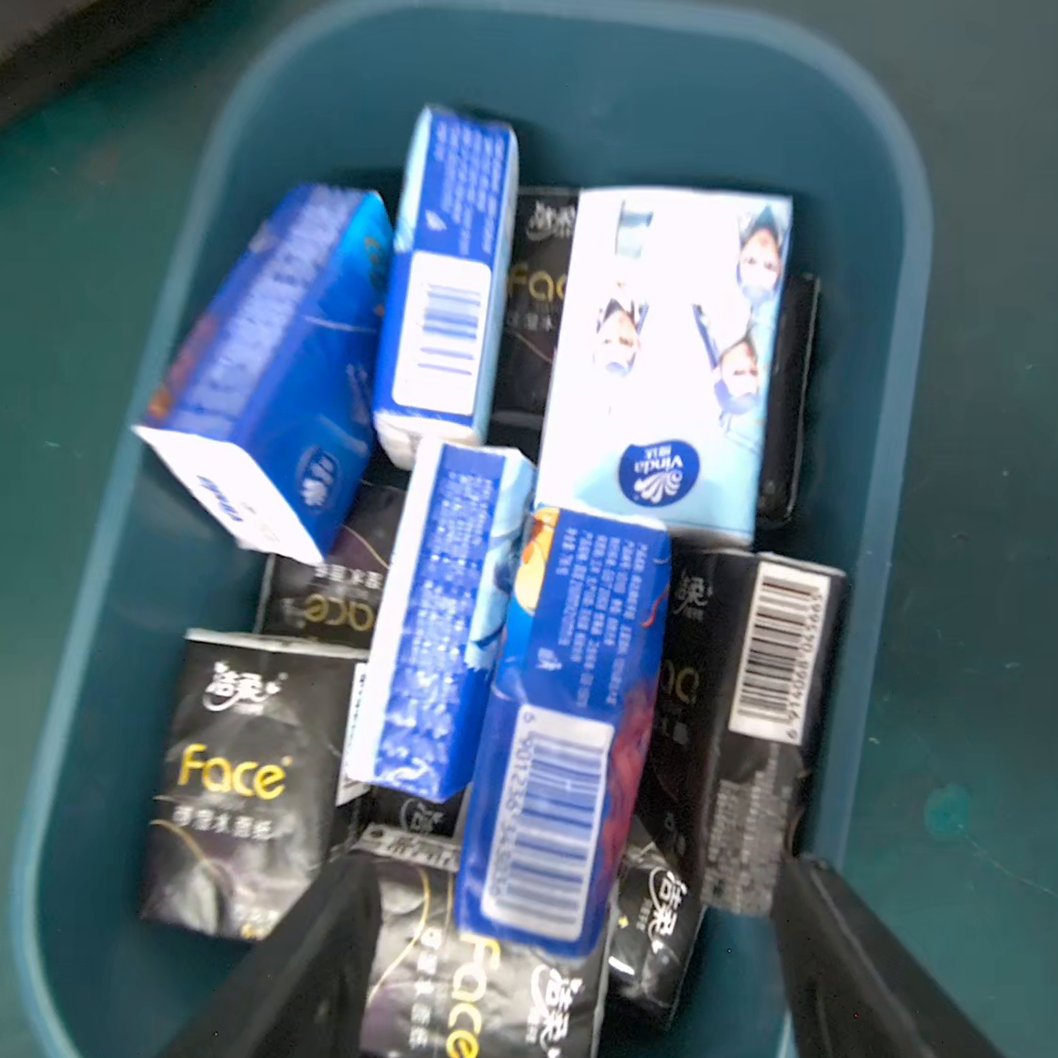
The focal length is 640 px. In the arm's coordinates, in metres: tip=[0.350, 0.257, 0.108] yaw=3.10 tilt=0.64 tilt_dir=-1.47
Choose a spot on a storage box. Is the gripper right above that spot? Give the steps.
Storage box: pixel (903, 382)
Where the gripper would land: (569, 854)
Error right in the image ≈ 0.068 m
Error up in the image ≈ 0.088 m
Image right, in the arm's axes = (cos(yaw), sin(yaw)) = (cos(3.10), sin(3.10)) = (-0.999, 0.042)
Image up, in the arm's axes = (-sin(yaw), cos(yaw)) = (-0.042, -0.999)
Move = error right × image right + error up × image up = 0.068 × (-0.999, 0.042) + 0.088 × (-0.042, -0.999) = (-0.072, -0.085) m
Goal = tip + move = (0.350, 0.257) + (-0.072, -0.085) = (0.278, 0.172) m
Length of the move = √((-0.072)² + (-0.085)²) = 0.111 m
Lined up (within 0.02 m)? 0.111 ≥ 0.02, so no
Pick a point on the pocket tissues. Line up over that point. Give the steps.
Pocket tissues: pixel (665, 354)
Where the gripper would land: (569, 854)
Error right in the image ≈ 0.022 m
Error up in the image ≈ 0.101 m
Image right, in the arm's axes = (cos(yaw), sin(yaw)) = (cos(3.10), sin(3.10)) = (-0.999, 0.042)
Image up, in the arm's axes = (-sin(yaw), cos(yaw)) = (-0.042, -0.999)
Move = error right × image right + error up × image up = 0.022 × (-0.999, 0.042) + 0.101 × (-0.042, -0.999) = (-0.026, -0.100) m
Goal = tip + move = (0.350, 0.257) + (-0.026, -0.100) = (0.324, 0.157) m
Length of the move = √((-0.026)² + (-0.100)²) = 0.103 m
Lined up already (within 0.02 m)? 0.103 ≥ 0.02, so no
